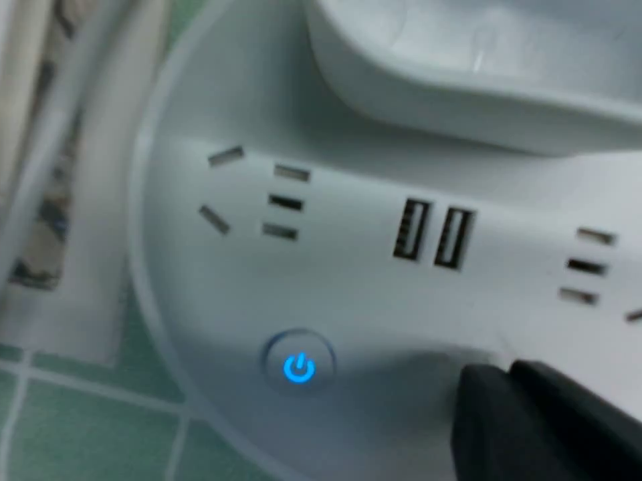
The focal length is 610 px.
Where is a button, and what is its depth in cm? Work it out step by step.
Position in the image: (299, 361)
Endpoints: (263, 361), (334, 361)
Size in the image = 334 - 263 = 71 px
True size ≈ 1.5 cm
Distance = focal length · true size / size in the image = 610 · 1.5 / 71 = 12.9 cm
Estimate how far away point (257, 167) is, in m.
0.126
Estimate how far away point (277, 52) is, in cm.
12.2
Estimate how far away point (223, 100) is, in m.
0.125
